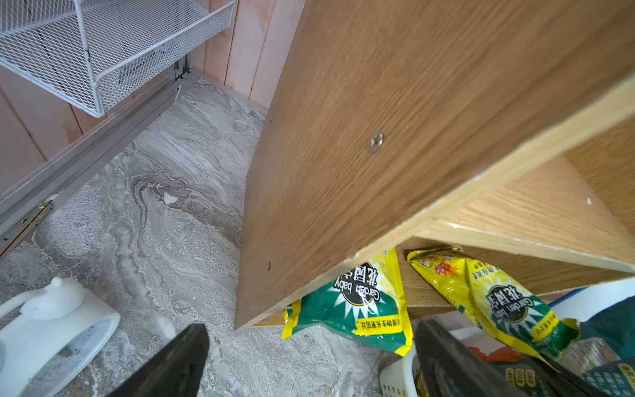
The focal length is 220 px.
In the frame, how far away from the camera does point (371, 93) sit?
0.102 m

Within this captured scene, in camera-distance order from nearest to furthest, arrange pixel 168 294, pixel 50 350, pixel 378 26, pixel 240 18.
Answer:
pixel 378 26 < pixel 50 350 < pixel 168 294 < pixel 240 18

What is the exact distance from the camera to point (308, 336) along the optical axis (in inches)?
13.68

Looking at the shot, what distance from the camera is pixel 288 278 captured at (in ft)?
0.513

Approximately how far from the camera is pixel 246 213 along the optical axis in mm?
371

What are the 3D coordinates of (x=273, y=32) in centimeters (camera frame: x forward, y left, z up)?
(47.0, 8.1, 33.8)

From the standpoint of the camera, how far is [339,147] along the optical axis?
0.121 meters

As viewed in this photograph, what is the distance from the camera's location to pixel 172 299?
295 millimetres

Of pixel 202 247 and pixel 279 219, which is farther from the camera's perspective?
pixel 202 247

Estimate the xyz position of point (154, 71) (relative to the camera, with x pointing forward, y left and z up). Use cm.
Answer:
(29.3, 20.7, 16.2)

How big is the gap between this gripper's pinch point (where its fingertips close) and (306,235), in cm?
5.7

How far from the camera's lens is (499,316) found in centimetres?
22.2

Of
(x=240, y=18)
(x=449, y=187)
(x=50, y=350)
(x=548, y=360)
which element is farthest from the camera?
(x=240, y=18)

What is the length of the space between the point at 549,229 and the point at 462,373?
0.099 meters

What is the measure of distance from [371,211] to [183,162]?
0.402 m

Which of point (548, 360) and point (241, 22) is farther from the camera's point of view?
point (241, 22)

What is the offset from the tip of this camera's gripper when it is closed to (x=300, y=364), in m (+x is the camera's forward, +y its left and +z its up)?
(0.229, 0.016, -0.170)

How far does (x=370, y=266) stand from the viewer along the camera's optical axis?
20.7 centimetres

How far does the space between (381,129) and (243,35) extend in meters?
0.529

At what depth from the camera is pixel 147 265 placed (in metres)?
0.301

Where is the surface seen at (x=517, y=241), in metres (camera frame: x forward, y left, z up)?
(0.097, -0.090, -0.015)

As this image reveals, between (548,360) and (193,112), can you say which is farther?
(193,112)

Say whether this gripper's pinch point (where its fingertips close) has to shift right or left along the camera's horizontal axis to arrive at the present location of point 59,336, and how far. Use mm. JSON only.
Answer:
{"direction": "left", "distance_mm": 203}

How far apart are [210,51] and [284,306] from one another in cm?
56.7

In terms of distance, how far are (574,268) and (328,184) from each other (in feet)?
0.954

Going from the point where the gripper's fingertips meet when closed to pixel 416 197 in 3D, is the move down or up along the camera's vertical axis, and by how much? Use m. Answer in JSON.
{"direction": "up", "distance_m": 0.052}

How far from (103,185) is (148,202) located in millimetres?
62
